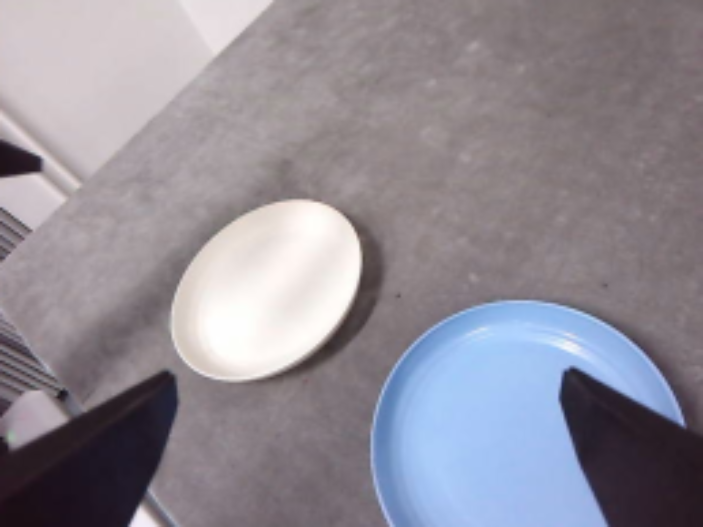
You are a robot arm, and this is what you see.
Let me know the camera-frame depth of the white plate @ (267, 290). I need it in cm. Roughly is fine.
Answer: 52 cm
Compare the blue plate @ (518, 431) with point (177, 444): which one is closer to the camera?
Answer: the blue plate @ (518, 431)
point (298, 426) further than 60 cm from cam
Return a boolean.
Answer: false
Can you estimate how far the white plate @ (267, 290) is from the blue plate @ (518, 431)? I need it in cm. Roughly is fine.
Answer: 27 cm
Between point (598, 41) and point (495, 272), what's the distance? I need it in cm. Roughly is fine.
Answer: 29 cm
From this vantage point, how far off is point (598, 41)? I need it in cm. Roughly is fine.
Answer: 54 cm
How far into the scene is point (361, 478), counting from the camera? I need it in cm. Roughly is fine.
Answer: 39 cm
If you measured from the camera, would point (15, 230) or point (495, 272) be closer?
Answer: point (495, 272)
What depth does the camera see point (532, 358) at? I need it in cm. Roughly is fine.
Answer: 38 cm
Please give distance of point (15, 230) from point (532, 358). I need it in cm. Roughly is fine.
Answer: 135 cm
